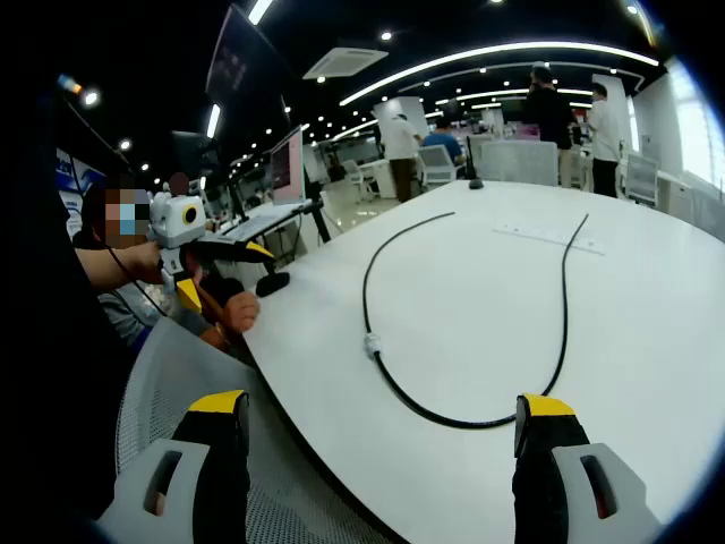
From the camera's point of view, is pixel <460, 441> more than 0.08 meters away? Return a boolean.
True
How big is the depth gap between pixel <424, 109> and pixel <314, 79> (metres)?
~1.77 meters.
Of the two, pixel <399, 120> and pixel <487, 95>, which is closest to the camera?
Pixel <399, 120>.
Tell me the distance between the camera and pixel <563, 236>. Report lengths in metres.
~0.43 meters.
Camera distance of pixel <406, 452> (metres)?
~0.19 meters.
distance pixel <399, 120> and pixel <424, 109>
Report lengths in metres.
~2.61 meters.
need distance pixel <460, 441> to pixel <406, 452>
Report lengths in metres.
~0.05 meters.
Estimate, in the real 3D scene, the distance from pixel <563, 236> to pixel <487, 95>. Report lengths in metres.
~6.05 meters.
